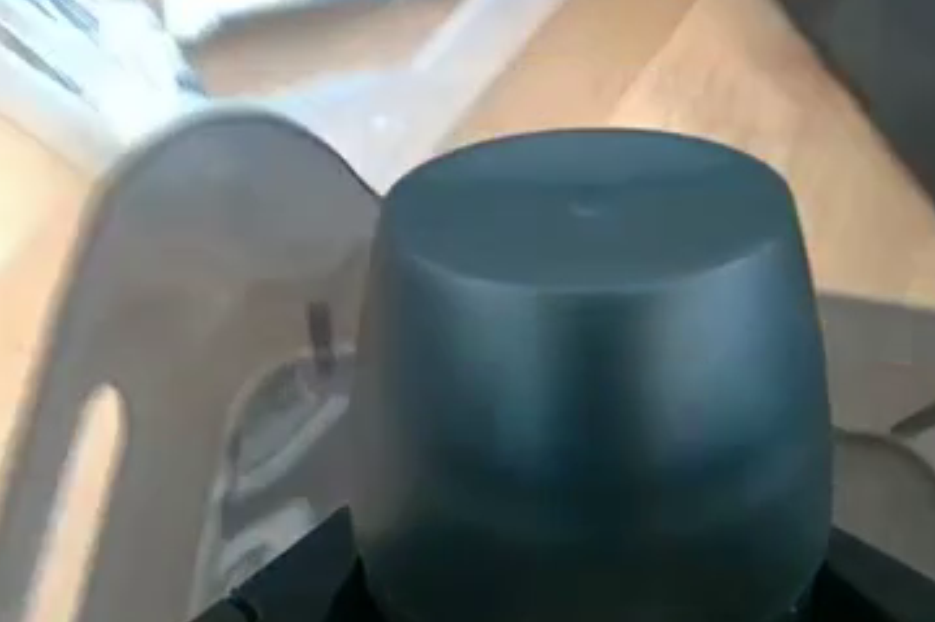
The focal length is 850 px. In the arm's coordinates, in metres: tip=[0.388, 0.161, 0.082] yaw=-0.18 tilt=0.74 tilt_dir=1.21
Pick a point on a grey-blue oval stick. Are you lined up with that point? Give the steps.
Grey-blue oval stick: at (592, 399)
Where the gripper would land if lowered vertically: (579, 527)
Gap right in the picture: about -0.009 m
Gap up in the picture: about 0.001 m
Picture right, in the arm's axes = (cos(yaw), sin(yaw)) = (cos(-0.18), sin(-0.18)) = (0.984, -0.179)
Picture up, in the arm's axes = (-sin(yaw), cos(yaw)) = (0.179, 0.984)
Move = gap right * picture right + gap up * picture up = -0.009 * (0.984, -0.179) + 0.001 * (0.179, 0.984) = (-0.009, 0.003) m
Target = tip + move = (0.388, 0.161) + (-0.009, 0.003) = (0.379, 0.164) m
Distance to move = sqrt((-0.009)^2 + 0.003^2) = 0.009 m
Lined up (within 0.02 m)? 0.009 < 0.02, so yes
